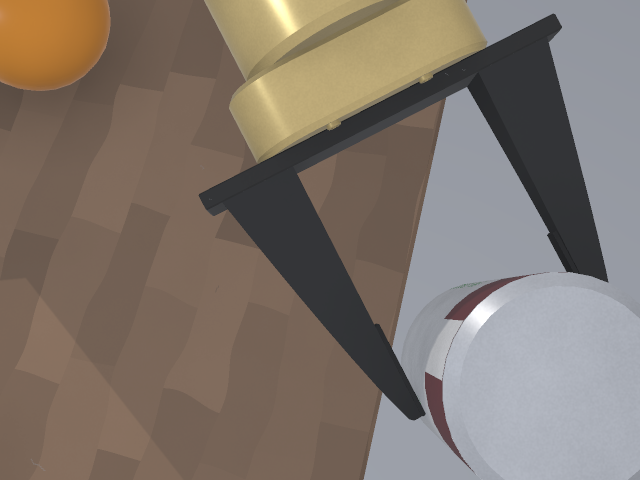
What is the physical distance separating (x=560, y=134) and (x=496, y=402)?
10.5cm

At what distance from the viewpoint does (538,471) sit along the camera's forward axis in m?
0.257

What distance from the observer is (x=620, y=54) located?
4.549 ft

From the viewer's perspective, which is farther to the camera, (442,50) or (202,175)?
(202,175)

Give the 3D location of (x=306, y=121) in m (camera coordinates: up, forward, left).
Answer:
(0.038, 0.303, 0.004)

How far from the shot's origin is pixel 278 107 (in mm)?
304

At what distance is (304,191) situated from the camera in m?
0.312

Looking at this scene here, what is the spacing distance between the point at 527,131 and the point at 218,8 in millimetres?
111

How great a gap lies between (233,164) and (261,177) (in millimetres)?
151

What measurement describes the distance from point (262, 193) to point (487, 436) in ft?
0.357

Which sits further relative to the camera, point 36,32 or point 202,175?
point 202,175

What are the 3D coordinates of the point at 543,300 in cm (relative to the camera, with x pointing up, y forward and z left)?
(-1.7, 26.0, -6.1)

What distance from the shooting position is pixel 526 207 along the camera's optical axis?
4.209 ft

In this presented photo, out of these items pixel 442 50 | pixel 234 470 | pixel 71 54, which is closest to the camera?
pixel 442 50

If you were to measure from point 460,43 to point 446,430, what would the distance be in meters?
0.124

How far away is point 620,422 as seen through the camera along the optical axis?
25.8 centimetres

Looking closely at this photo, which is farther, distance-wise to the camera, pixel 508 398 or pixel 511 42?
pixel 511 42

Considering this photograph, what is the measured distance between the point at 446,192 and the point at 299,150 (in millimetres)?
994

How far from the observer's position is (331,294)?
314 millimetres

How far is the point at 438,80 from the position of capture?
31.4cm

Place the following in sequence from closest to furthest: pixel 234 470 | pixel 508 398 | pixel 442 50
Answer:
1. pixel 508 398
2. pixel 442 50
3. pixel 234 470

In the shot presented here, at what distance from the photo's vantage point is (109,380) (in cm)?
41.5

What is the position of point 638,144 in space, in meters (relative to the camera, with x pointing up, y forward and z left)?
(0.134, 1.327, -0.447)
